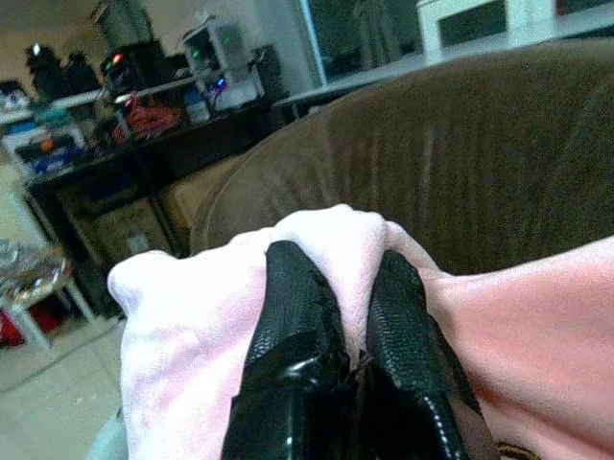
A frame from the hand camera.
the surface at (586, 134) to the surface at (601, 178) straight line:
2.4 in
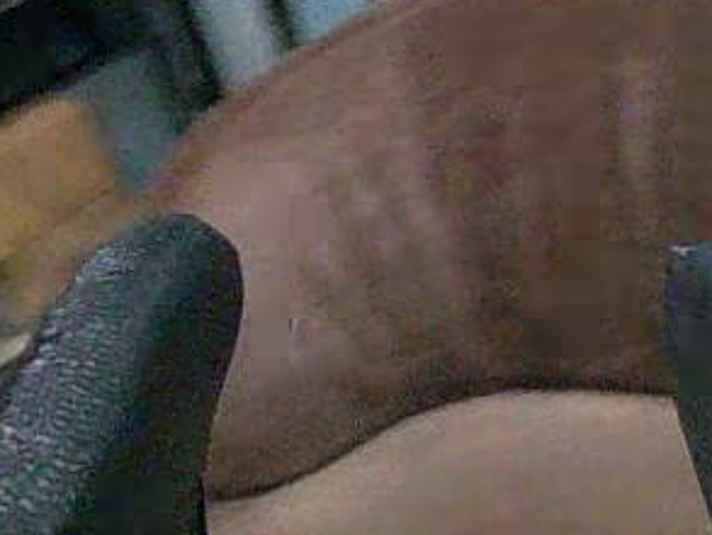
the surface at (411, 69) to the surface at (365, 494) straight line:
14.2 in
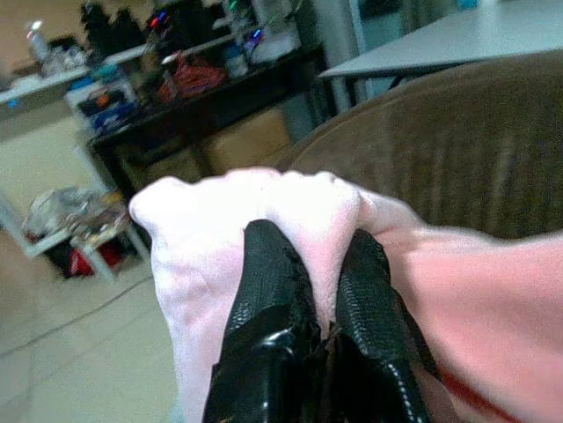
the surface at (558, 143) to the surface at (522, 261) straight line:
20.8 in
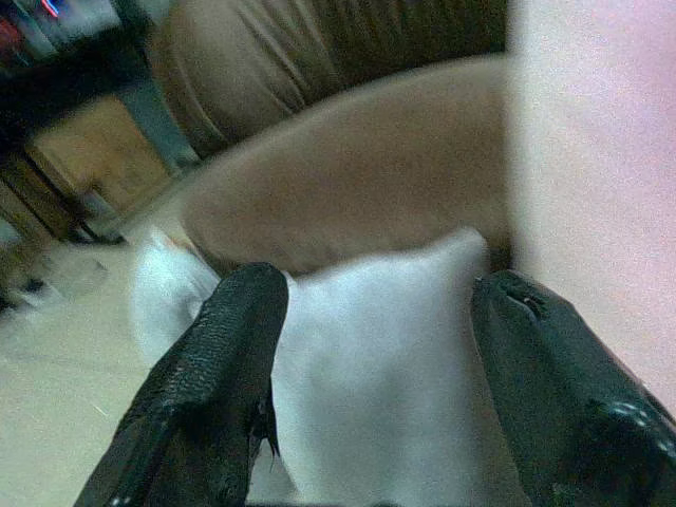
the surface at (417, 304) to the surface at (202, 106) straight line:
22.7 in
